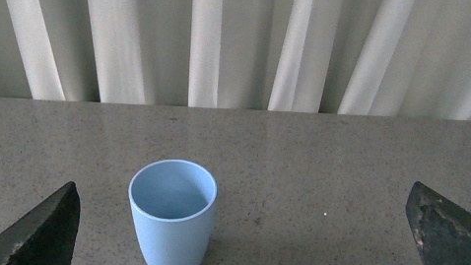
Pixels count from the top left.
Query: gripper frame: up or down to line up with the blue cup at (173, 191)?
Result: down
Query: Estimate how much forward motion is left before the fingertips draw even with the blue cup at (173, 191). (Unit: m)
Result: 0.230 meters
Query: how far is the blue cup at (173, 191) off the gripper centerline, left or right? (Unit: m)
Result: 0.037 meters to the left
